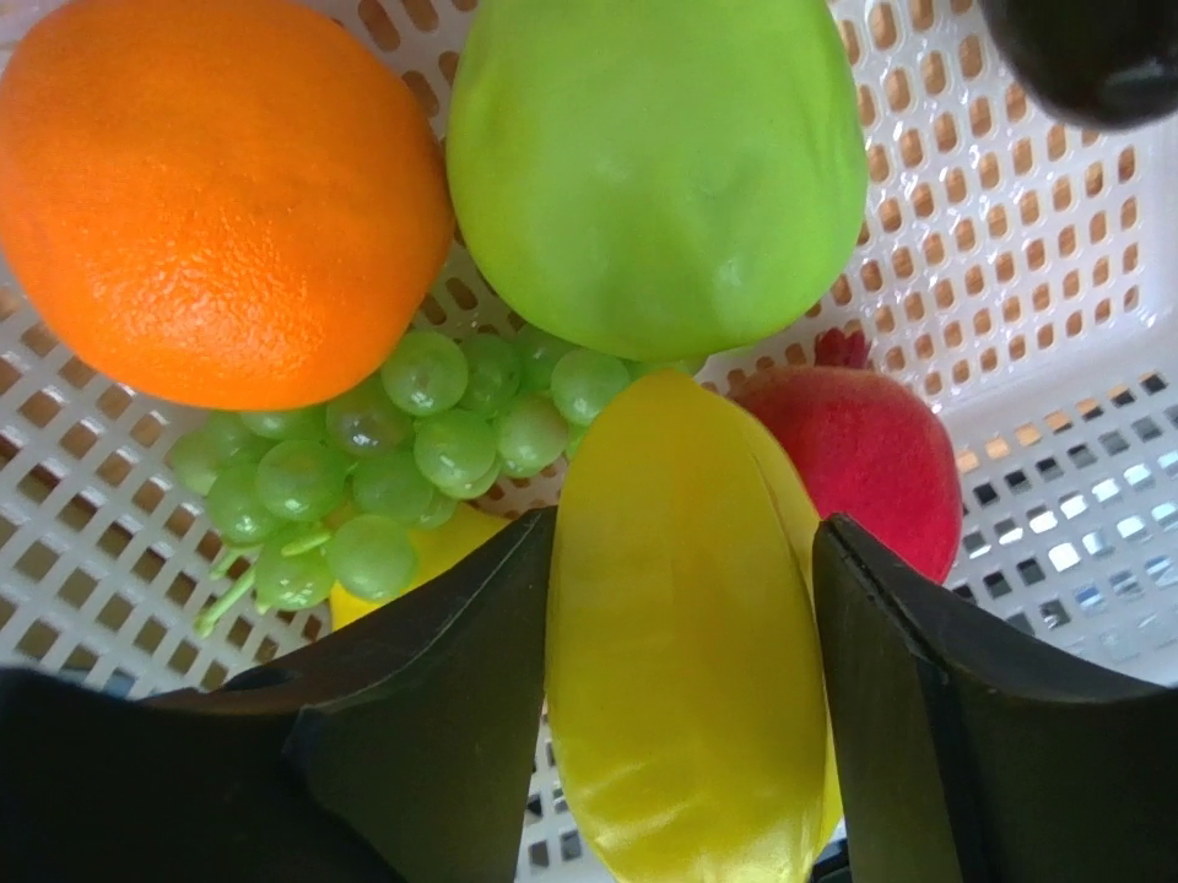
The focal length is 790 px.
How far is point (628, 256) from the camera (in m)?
0.136
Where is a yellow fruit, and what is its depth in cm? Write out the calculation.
Position in the image: (685, 627)
Opposite edges: (545, 641), (813, 620)
Span in pixels = sqrt((813 - 545)^2 + (641 - 620)^2) = 269 px
Actual span: about 4.5 cm
Depth = focal length * actual span / span in pixels = 790 * 4.5 / 269 = 13.2 cm
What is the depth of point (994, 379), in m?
0.262
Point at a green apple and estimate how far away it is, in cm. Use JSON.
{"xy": [655, 167], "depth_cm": 12.8}
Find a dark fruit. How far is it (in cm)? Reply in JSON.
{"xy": [1127, 45], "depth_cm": 14.9}
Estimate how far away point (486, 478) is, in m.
0.189
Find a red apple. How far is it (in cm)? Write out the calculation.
Position in the image: (869, 450)
Opposite edges: (804, 366), (953, 563)
Span in pixels = sqrt((953 - 804)^2 + (563 - 366)^2) = 247 px
Actual span: about 6.2 cm
Depth = focal length * actual span / span in pixels = 790 * 6.2 / 247 = 19.8 cm
